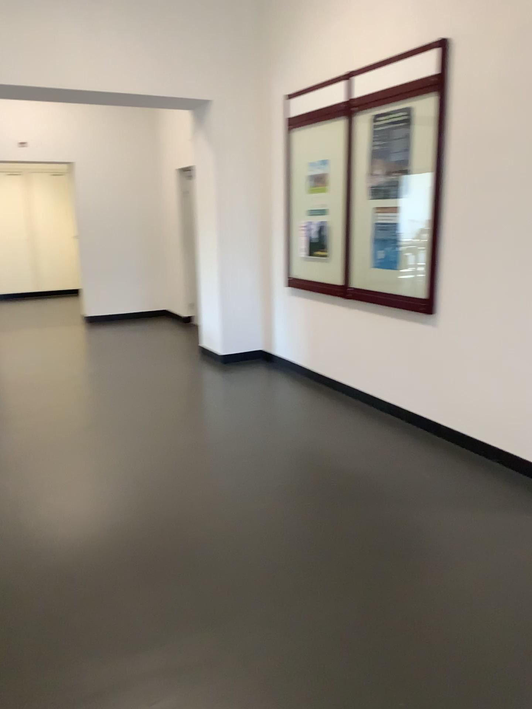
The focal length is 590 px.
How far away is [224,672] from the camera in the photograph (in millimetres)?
1896

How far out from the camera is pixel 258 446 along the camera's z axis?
3732 mm

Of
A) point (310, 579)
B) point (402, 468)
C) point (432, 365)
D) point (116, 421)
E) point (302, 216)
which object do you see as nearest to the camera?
point (310, 579)

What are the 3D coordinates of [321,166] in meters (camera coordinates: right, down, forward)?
(0.42, -1.45, 4.57)

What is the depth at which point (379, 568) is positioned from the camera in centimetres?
243

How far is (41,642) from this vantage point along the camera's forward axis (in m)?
2.05

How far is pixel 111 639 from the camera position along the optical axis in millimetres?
2053

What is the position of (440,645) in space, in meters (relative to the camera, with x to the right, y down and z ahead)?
(0.59, 1.00, 2.00)

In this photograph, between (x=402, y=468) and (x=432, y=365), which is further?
(x=432, y=365)

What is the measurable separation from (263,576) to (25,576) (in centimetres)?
98

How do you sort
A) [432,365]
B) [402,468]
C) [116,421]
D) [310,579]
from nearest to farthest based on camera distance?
[310,579], [402,468], [432,365], [116,421]

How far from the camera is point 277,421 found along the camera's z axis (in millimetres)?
4184

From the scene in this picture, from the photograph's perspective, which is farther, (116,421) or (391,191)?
(116,421)

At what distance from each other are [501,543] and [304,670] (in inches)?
46.0

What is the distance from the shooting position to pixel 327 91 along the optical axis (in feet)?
14.4

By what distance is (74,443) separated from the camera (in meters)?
3.82

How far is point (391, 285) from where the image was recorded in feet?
13.3

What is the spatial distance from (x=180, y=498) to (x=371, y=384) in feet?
6.23

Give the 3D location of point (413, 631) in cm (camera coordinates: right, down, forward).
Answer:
(51, 98, 206)

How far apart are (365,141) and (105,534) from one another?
3040mm

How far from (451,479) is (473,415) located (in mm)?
486

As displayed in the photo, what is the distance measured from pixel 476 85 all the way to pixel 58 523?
3159mm

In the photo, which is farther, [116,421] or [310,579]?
[116,421]
